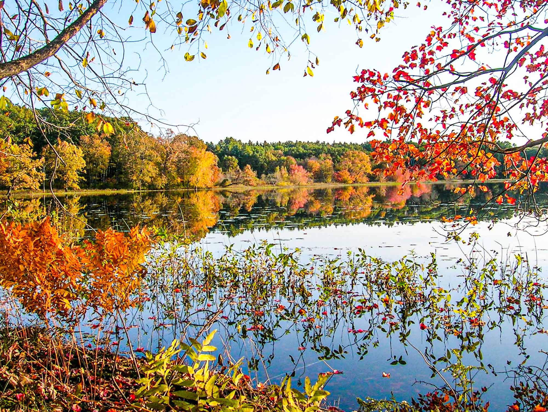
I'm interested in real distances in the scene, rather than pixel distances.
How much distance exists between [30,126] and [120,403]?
2933 mm

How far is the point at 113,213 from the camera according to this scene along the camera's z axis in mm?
20000

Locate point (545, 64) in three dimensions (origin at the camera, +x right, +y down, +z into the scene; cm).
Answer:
(306, -159, 457)

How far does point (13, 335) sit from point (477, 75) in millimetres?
5242

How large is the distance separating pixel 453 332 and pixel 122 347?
4.15 metres

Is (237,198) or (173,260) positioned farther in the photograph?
(237,198)

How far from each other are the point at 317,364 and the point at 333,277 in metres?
2.67

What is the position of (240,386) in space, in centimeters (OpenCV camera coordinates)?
(-20, 110, 247)

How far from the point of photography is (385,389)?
4.00 m

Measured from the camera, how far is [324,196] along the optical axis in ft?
118

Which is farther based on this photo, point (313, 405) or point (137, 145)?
point (137, 145)

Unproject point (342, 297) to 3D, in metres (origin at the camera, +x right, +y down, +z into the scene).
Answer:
(1.12, 1.49, 6.61)

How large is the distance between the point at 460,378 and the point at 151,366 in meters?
2.95

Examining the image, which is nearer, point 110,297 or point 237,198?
point 110,297

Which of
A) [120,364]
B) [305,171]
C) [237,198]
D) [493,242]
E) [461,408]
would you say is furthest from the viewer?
[305,171]

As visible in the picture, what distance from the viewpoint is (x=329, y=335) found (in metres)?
5.32

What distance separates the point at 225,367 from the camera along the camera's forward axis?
4.02m

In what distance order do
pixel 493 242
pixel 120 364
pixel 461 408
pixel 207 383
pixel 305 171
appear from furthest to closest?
pixel 305 171 > pixel 493 242 > pixel 120 364 > pixel 461 408 > pixel 207 383

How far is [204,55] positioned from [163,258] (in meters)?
5.95

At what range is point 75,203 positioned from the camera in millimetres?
28594

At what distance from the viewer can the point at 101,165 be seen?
48625 mm

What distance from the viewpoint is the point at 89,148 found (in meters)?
46.6

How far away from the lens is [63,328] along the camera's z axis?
440cm
